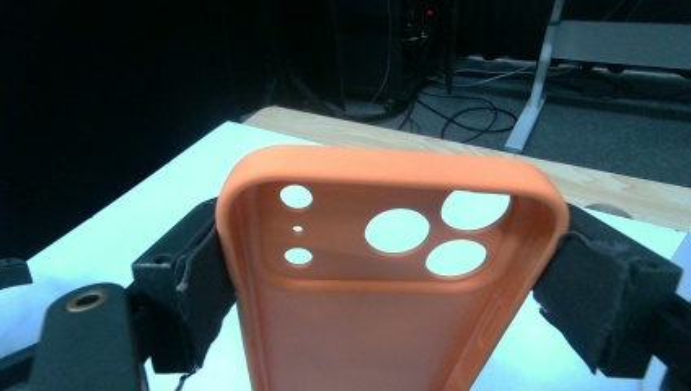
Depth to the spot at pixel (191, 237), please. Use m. 0.070 metres
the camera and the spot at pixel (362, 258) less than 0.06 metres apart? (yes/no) no
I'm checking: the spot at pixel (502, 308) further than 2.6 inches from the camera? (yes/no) yes
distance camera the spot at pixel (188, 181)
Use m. 0.479 metres
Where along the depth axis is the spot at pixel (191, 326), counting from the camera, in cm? 6.7 centimetres
